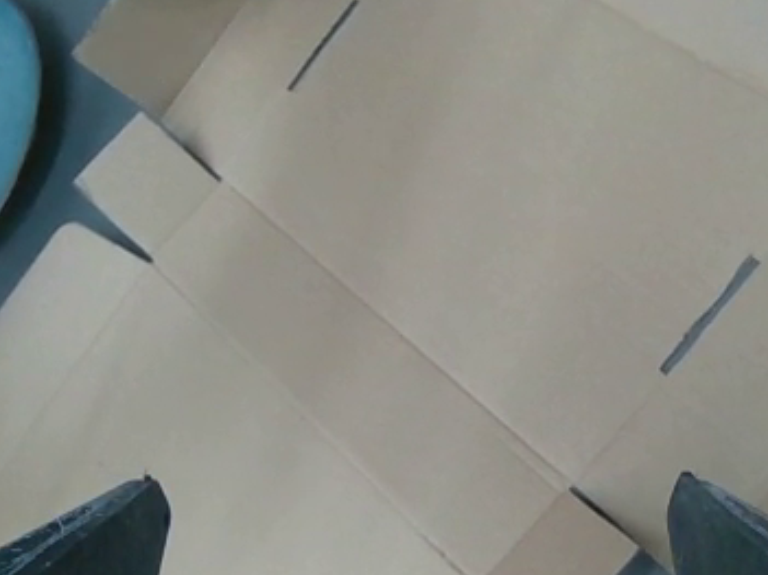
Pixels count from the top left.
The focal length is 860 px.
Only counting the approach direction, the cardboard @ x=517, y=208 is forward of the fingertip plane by 24 cm.
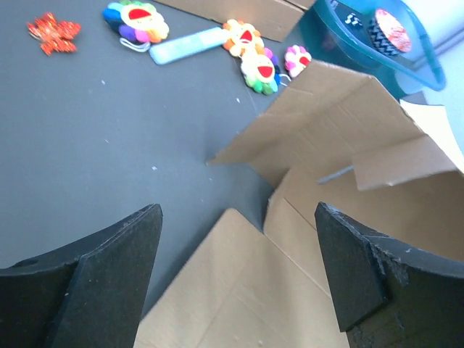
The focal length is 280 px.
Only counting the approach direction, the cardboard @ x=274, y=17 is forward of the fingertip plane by 38 cm.
